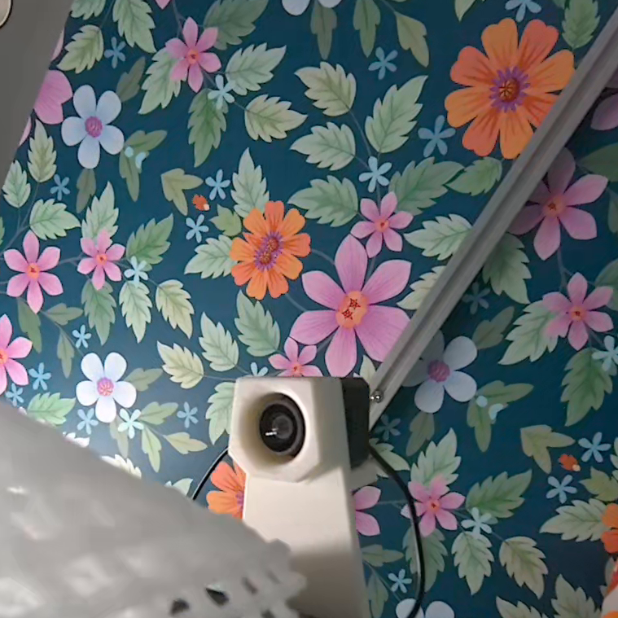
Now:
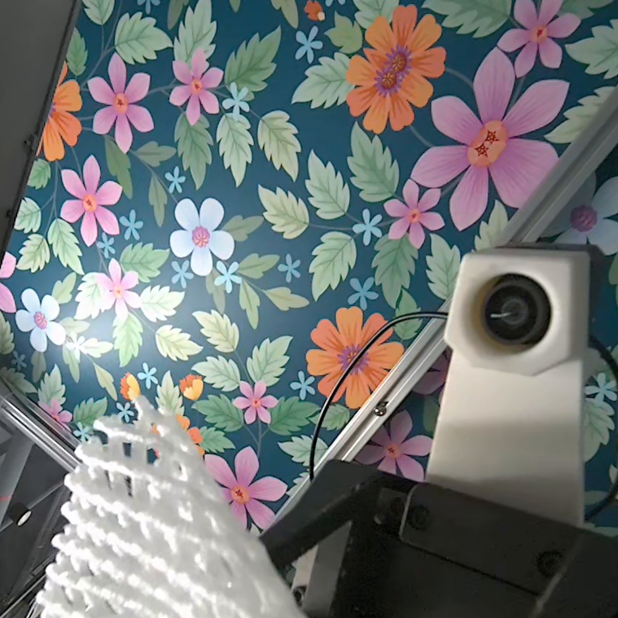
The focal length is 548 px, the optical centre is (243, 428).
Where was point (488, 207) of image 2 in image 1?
[358, 360]
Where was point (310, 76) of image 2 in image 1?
[199, 252]
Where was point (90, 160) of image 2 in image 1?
[3, 319]
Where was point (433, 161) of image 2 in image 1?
[308, 323]
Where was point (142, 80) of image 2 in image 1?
[53, 252]
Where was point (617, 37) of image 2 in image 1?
[443, 229]
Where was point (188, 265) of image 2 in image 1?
[93, 413]
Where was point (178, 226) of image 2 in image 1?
[84, 377]
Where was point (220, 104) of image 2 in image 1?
[122, 273]
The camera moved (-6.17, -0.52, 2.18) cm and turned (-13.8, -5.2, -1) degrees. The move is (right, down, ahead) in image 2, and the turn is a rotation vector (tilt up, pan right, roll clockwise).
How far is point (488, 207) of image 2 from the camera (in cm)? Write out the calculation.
Match in image 1: (358, 360)
Lens distortion: small, but non-square pixels can throw off triangulation
Depth ≈ 56.1 cm
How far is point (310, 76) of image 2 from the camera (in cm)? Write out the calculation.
Match in image 1: (199, 252)
Lens distortion: small, but non-square pixels can throw off triangulation
Depth ≈ 56.9 cm
